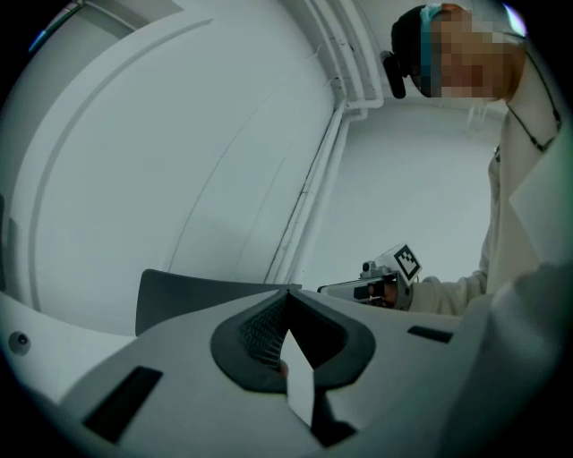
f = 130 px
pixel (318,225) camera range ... 0.977 m
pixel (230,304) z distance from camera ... 0.078 m
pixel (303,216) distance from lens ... 0.794 m
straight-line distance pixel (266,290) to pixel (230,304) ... 0.558 m
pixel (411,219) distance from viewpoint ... 0.853 m
